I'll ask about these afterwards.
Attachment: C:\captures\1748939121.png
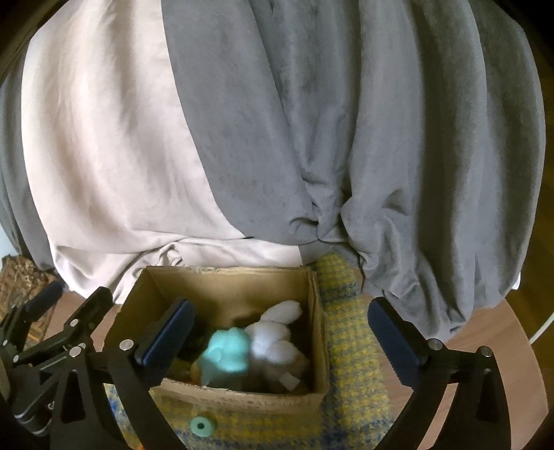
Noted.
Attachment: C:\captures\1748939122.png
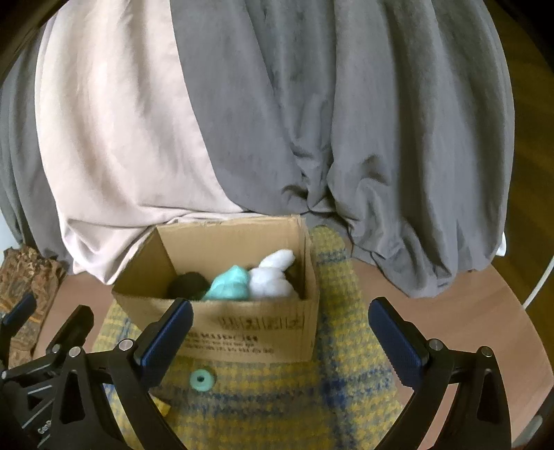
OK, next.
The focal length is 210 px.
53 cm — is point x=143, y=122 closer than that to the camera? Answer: Yes
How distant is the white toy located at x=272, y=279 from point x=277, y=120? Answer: About 24.9 cm
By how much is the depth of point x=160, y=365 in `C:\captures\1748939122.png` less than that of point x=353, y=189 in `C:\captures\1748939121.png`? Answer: 19.8 cm
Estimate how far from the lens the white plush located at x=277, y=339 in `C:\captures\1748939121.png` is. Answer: About 22.9 cm
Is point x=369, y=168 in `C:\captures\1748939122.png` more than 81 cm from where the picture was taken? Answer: No
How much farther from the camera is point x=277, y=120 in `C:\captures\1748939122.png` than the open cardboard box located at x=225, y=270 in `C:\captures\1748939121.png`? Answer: 5.5 cm
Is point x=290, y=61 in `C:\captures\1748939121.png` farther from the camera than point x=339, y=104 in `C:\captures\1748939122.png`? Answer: No
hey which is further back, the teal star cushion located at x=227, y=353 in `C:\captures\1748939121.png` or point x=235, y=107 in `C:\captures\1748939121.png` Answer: Point x=235, y=107 in `C:\captures\1748939121.png`
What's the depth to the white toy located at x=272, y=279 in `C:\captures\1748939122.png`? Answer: About 27.4 cm
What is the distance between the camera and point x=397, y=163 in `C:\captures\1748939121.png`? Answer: About 24.0 cm
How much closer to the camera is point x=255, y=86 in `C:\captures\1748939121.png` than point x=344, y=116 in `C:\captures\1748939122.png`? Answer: 5.9 cm
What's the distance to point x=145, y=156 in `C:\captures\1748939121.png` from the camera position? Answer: About 28.0 cm
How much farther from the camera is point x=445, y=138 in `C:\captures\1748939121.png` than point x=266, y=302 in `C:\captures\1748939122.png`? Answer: 4.0 cm
